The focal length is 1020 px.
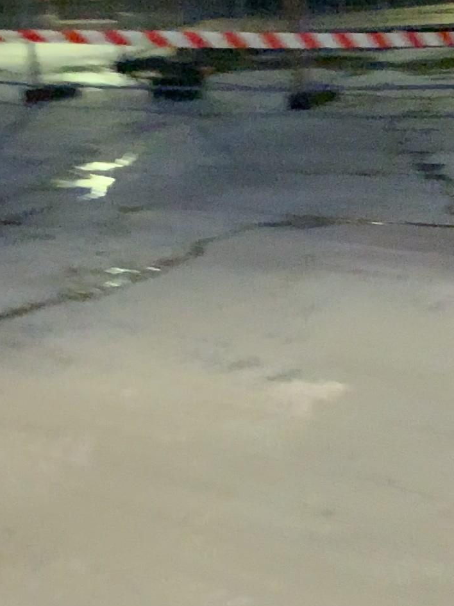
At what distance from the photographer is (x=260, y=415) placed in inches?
132

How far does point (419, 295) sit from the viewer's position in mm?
4382

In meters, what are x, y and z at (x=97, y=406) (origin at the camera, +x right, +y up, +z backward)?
(-0.45, -0.36, -3.55)

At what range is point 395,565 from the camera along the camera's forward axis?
2441 mm

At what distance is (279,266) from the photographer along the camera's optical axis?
4.98 metres

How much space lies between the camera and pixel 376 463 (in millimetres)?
2957

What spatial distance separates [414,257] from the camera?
494cm

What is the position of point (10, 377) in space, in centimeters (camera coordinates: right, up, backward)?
(-81, -28, -388)

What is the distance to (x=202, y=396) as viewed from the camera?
355 cm

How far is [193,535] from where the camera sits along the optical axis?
267cm

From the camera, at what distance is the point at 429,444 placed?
305 centimetres
